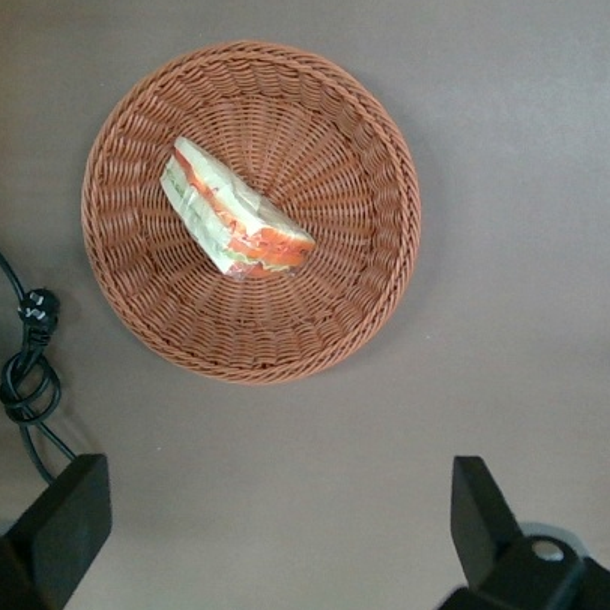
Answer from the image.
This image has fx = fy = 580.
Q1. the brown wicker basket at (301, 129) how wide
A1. 28.8 cm

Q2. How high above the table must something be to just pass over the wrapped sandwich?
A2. 12.5 cm

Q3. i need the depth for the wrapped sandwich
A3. 43.5 cm

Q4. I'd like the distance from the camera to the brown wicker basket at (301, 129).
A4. 52.2 cm

